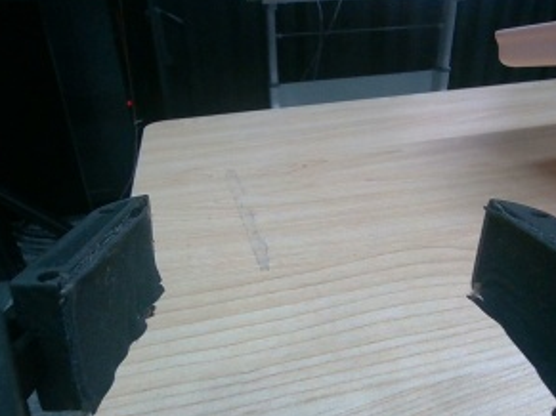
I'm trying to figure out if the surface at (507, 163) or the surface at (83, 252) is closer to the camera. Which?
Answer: surface at (83, 252)
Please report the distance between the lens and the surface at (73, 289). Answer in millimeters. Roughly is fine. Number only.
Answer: 66
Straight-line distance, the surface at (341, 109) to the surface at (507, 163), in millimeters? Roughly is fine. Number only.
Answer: 253
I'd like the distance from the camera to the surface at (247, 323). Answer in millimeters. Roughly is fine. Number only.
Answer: 242
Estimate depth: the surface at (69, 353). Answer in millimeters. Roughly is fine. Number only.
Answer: 67
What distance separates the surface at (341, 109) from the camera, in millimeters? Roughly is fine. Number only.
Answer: 602
